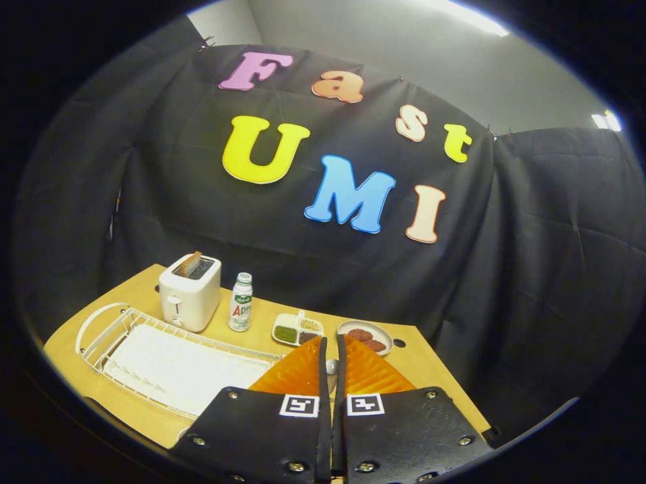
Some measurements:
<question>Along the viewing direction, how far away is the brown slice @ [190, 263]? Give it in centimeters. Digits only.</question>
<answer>50.1</answer>
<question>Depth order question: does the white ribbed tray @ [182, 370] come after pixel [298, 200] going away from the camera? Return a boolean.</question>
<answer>False</answer>
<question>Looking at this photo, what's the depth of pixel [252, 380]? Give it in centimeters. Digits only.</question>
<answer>36.9</answer>
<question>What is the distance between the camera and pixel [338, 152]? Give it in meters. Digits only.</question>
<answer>0.873</answer>
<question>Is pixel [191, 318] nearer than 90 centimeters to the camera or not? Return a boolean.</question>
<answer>True</answer>
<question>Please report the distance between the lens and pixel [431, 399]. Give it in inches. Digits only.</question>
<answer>2.2</answer>
